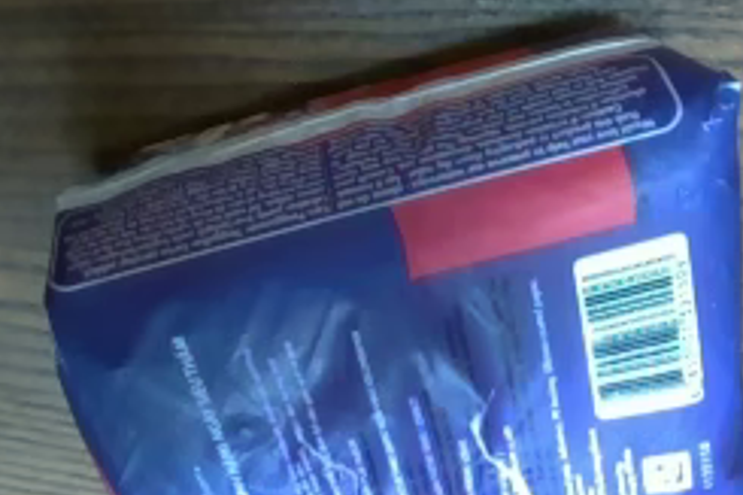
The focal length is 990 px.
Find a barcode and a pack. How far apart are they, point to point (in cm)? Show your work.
Barcode: at (635, 280), depth: about 16.0 cm
Pack: at (392, 296), depth: about 16.0 cm
Difference in the image plane: about 3.9 cm
Depth difference = 16.0 - 16.0 = 0.0 cm
Total distance = sqrt(difference in the image plane^2 + depth difference^2) = sqrt(3.9^2 + 0.0^2) = 3.9 cm
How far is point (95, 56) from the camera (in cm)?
20.0
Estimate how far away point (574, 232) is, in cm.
15.7
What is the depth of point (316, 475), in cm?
17.7
